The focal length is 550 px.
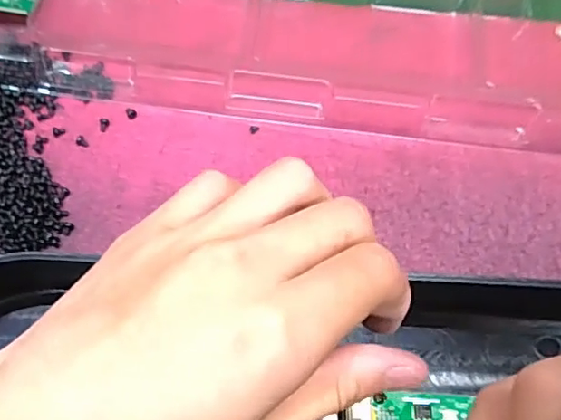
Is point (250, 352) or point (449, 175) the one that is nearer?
point (250, 352)

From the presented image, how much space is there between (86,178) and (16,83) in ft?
0.23

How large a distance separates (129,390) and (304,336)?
4.7cm

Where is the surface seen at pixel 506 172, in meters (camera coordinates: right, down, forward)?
(0.108, -0.017, 0.307)

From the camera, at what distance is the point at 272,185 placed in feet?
0.56

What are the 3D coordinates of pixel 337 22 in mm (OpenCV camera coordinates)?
(29, -105, 341)

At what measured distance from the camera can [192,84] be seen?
303 mm

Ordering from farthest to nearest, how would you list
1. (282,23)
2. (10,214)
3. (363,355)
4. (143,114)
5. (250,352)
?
1. (282,23)
2. (143,114)
3. (10,214)
4. (363,355)
5. (250,352)

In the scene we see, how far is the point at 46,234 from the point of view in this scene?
25.1 centimetres

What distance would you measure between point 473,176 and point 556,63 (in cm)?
8.8

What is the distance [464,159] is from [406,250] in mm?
61

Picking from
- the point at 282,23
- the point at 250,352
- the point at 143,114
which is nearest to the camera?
the point at 250,352

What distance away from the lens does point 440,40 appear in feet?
1.12

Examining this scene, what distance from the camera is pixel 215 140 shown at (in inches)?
11.52

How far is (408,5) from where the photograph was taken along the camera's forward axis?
1.152ft

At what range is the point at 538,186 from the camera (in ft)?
1.00

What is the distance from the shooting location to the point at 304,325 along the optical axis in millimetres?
139

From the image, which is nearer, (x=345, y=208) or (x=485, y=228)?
(x=345, y=208)

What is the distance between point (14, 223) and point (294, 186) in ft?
0.49

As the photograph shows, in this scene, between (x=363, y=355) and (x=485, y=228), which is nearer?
(x=363, y=355)

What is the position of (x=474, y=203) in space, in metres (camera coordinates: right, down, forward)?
(0.092, -0.002, 0.297)

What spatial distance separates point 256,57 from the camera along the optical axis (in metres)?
0.32
